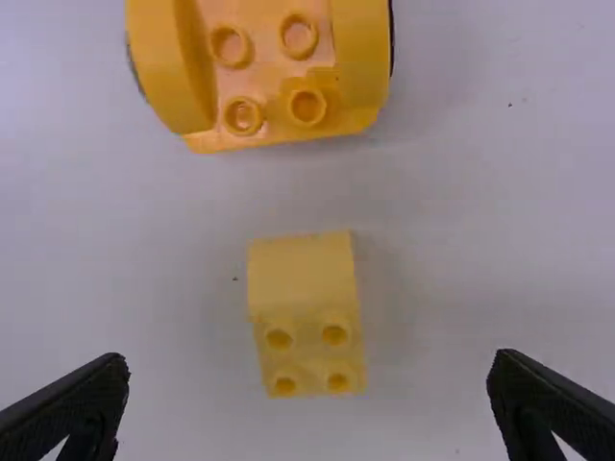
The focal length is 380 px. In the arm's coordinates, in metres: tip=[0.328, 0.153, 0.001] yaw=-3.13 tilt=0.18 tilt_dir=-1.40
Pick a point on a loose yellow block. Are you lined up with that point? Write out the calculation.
Loose yellow block: at (305, 311)
Where the gripper would land: (312, 338)
Gap right in the picture ≈ -0.002 m
Gap up in the picture ≈ 0.008 m
Picture right, in the arm's axes = (cos(yaw), sin(yaw)) = (cos(-3.13), sin(-3.13)) = (-1.000, -0.012)
Picture up, in the arm's axes = (-sin(yaw), cos(yaw)) = (0.012, -1.000)
Move = gap right · picture right + gap up · picture up = -0.002 · (-1.000, -0.012) + 0.008 · (0.012, -1.000) = (0.002, -0.008) m
Goal = tip + move = (0.328, 0.153) + (0.002, -0.008) = (0.330, 0.145) m
Length of the move = √(0.002² + (-0.008)²) = 0.008 m
Lined up (within 0.02 m)? 0.008 < 0.02, so yes
